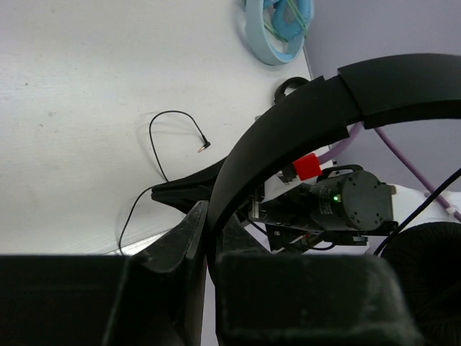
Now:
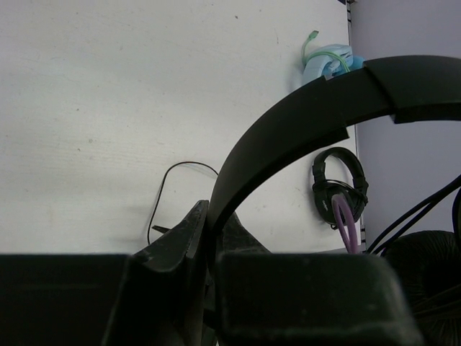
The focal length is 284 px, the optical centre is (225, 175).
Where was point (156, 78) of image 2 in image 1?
[100, 37]
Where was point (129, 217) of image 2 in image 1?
[111, 182]
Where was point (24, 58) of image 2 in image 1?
out of view
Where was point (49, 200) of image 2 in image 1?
[25, 180]
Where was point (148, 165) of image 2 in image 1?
[116, 128]
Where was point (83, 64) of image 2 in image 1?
[16, 34]
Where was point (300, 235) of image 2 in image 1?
hidden
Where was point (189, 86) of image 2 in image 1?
[135, 41]
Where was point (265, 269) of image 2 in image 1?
on the gripper
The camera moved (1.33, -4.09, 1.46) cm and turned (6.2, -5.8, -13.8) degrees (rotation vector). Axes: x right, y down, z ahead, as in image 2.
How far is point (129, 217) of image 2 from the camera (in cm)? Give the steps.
Same point in image 1: (111, 182)
Lens distortion: small
Corrected for the turn = (111, 182) rotated by (-6.2, 5.8, 13.8) degrees = (141, 189)
Parallax in y = 189 − 217 = -28 px
Pixels from centre = 189 − 175 = 14 px
Depth = (focal length × move down − pixels from centre × move ahead) / parallax = (284 × (-4.09) − 14 × 1.46) / (-28) = (-1161.56 − 20.44) / (-28) = -1182 / (-28) = 42.2 cm
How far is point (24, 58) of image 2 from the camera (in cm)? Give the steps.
Same point in image 1: out of view, so can't triangulate
Depth ≈ 35.6 cm
